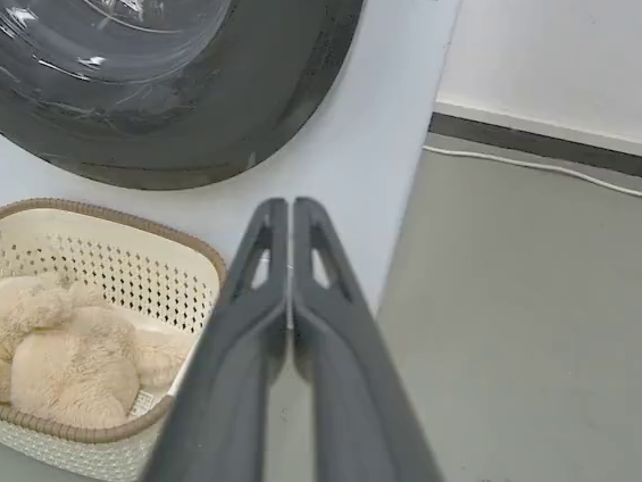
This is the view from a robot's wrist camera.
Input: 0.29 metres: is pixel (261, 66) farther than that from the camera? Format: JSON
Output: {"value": true}
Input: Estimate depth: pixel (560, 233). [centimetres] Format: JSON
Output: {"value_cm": 90}
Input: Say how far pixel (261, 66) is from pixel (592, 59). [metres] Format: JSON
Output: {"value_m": 0.70}
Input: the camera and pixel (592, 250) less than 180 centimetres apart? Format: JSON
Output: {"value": true}
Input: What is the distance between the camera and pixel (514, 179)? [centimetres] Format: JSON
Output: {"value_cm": 99}
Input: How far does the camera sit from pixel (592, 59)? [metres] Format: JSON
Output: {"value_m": 0.89}
